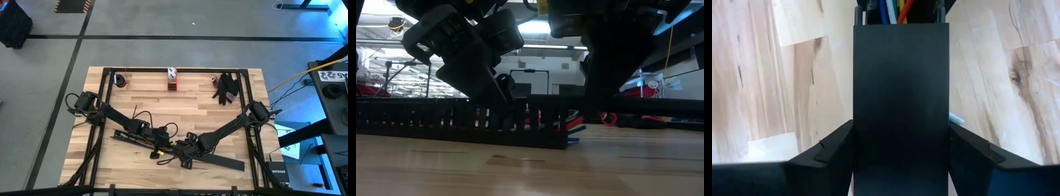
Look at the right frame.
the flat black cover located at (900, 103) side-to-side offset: left 0.003 m
